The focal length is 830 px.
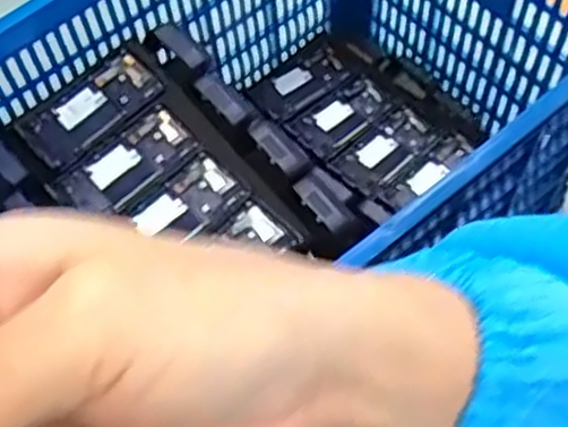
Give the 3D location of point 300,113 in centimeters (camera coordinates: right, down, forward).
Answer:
(2.4, -14.6, 121.2)

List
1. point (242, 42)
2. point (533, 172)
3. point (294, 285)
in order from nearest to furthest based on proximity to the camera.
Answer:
point (294, 285) < point (533, 172) < point (242, 42)

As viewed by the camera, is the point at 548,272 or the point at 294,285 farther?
the point at 548,272

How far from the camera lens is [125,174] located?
917mm

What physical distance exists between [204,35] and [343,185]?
0.905 ft

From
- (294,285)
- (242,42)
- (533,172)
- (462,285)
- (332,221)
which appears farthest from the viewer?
(242,42)

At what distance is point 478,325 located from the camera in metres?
0.22

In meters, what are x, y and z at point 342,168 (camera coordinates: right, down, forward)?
(0.081, -0.063, 1.163)

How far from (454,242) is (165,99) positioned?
72.2 centimetres

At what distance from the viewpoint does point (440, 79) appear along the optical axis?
1273mm

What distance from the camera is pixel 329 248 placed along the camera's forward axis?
0.89 metres

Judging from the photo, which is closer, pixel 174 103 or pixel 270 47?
pixel 174 103

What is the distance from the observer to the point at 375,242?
30.27 inches

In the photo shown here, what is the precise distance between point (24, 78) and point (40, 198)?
18.1 cm

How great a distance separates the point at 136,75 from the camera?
3.190 feet

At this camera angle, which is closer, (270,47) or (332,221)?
(332,221)

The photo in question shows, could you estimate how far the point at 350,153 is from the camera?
1175 millimetres

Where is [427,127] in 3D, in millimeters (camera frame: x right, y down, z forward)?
(203, -123, 1190)

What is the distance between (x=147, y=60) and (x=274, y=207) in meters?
0.25

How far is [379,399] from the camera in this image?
19.8 cm

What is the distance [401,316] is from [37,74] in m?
0.88

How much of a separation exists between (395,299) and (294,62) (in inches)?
43.07

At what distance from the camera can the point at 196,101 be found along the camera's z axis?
946 millimetres
